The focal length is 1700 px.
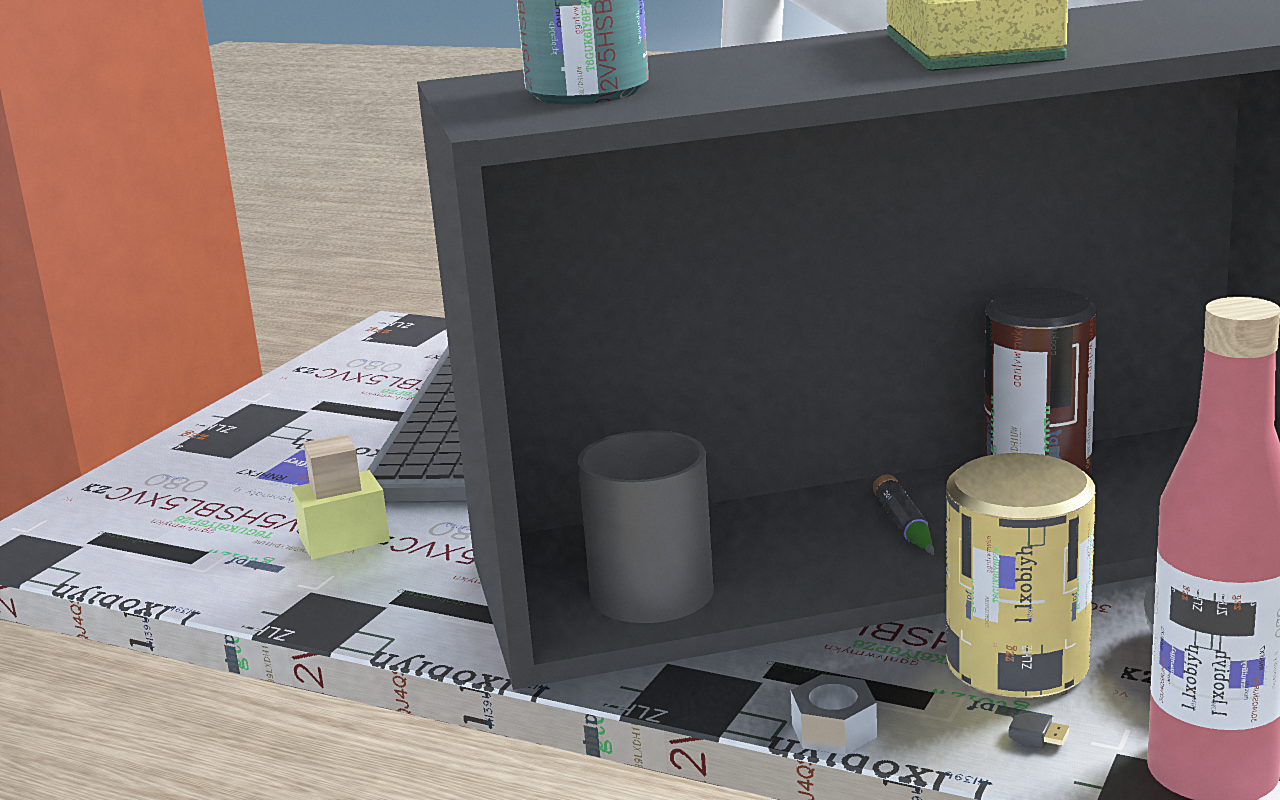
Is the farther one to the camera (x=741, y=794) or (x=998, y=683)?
(x=741, y=794)

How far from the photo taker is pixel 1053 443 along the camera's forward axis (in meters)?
1.038

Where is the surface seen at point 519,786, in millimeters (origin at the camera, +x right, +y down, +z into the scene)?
(-135, 432, 1904)

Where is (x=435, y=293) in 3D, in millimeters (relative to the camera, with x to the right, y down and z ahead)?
(-432, -225, 3596)

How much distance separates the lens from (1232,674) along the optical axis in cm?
76.0

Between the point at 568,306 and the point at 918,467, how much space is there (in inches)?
10.39

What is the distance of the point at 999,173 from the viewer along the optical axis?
3.466 feet

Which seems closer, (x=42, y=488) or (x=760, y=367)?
(x=760, y=367)

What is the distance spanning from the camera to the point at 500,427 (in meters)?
0.866

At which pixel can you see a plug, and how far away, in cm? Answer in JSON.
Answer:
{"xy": [1037, 731], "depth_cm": 83.4}

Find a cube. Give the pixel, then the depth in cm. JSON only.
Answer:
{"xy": [332, 466], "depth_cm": 107.7}

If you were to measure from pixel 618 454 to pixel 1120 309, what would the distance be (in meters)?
0.359

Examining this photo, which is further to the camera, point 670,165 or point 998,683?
point 670,165

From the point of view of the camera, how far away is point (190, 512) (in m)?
1.165

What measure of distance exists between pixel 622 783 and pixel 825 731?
109.2cm

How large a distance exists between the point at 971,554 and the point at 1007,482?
0.136 ft

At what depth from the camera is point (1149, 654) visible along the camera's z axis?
91.0 cm

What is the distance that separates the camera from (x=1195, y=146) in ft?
3.543

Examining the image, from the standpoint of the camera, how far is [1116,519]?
1031mm
